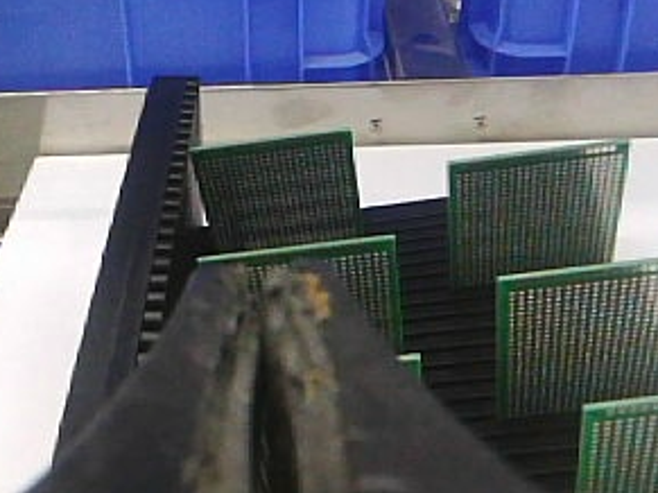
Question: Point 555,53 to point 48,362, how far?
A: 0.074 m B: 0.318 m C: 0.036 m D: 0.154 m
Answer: B

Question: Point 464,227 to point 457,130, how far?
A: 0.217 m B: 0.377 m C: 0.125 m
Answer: A

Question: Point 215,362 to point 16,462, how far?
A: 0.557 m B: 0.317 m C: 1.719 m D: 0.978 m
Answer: B

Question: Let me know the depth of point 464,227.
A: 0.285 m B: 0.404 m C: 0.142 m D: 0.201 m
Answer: B

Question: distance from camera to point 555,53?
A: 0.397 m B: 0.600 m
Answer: B

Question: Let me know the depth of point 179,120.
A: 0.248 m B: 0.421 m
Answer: B

